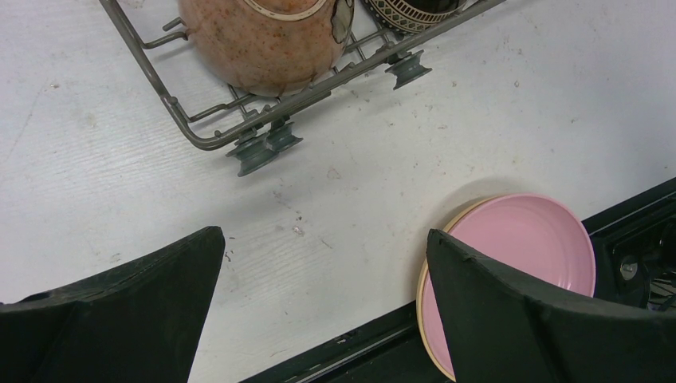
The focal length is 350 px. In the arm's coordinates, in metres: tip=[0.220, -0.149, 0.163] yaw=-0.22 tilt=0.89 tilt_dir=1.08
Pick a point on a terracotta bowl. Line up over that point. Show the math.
Terracotta bowl: at (269, 43)
Where the gripper would land: (274, 208)
Error right in the picture ≈ -0.014 m
Error up in the picture ≈ 0.112 m
Picture right, in the arm's axes = (cos(yaw), sin(yaw)) = (cos(-0.22), sin(-0.22)) = (0.976, -0.218)
Picture up, in the arm's axes = (-sin(yaw), cos(yaw)) = (0.218, 0.976)
Move = error right · picture right + error up · picture up = -0.014 · (0.976, -0.218) + 0.112 · (0.218, 0.976) = (0.011, 0.112) m
New position = tip + move = (0.220, -0.149) + (0.011, 0.112) = (0.231, -0.037) m
Length of the move = √(0.011² + 0.112²) = 0.113 m
Lined up to begin with (within 0.02 m)? 0.113 ≥ 0.02, so no
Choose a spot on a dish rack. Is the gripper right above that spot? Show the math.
Dish rack: at (259, 147)
Where the gripper would land: (274, 208)
Error right in the picture ≈ -0.021 m
Error up in the picture ≈ 0.043 m
Picture right, in the arm's axes = (cos(yaw), sin(yaw)) = (cos(-0.22), sin(-0.22)) = (0.976, -0.218)
Picture up, in the arm's axes = (-sin(yaw), cos(yaw)) = (0.218, 0.976)
Move = error right · picture right + error up · picture up = -0.021 · (0.976, -0.218) + 0.043 · (0.218, 0.976) = (-0.011, 0.047) m
New position = tip + move = (0.220, -0.149) + (-0.011, 0.047) = (0.209, -0.102) m
Length of the move = √((-0.011)² + 0.047²) = 0.048 m
Lined up (within 0.02 m)? 0.048 ≥ 0.02, so no
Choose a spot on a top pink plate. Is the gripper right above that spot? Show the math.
Top pink plate: at (522, 227)
Where the gripper would land: (274, 208)
Error right in the picture ≈ 0.252 m
Error up in the picture ≈ -0.022 m
Picture right, in the arm's axes = (cos(yaw), sin(yaw)) = (cos(-0.22), sin(-0.22)) = (0.976, -0.218)
Picture up, in the arm's axes = (-sin(yaw), cos(yaw)) = (0.218, 0.976)
Move = error right · picture right + error up · picture up = 0.252 · (0.976, -0.218) + (-0.022) · (0.218, 0.976) = (0.241, -0.076) m
New position = tip + move = (0.220, -0.149) + (0.241, -0.076) = (0.461, -0.225) m
Length of the move = √(0.241² + (-0.076)²) = 0.253 m
Lined up (within 0.02 m)? 0.253 ≥ 0.02, so no
